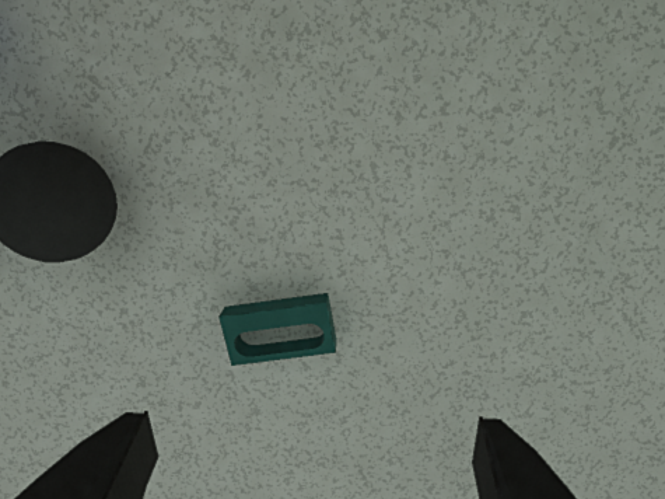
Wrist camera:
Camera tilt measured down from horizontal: 72°
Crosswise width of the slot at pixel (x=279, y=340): 2 cm
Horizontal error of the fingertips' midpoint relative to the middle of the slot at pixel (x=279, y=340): 10 cm
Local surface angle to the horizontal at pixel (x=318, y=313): 0°
